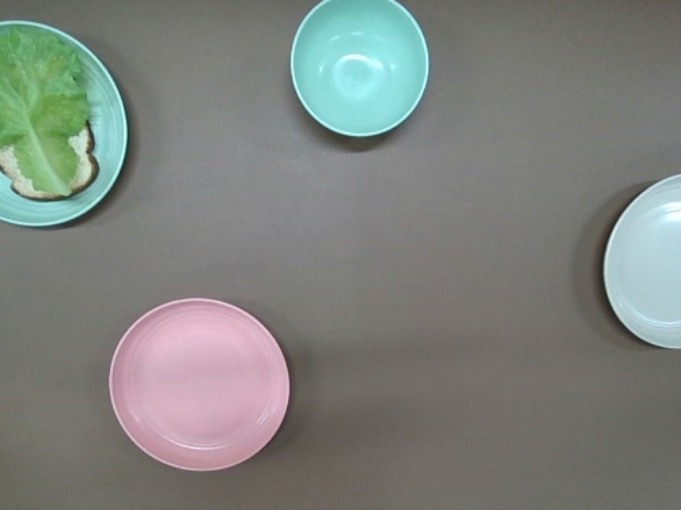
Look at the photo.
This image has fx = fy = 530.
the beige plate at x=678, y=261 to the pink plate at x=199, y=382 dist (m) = 0.566
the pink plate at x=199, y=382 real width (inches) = 7.8
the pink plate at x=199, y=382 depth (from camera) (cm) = 60.4
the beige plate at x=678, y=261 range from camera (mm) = 597
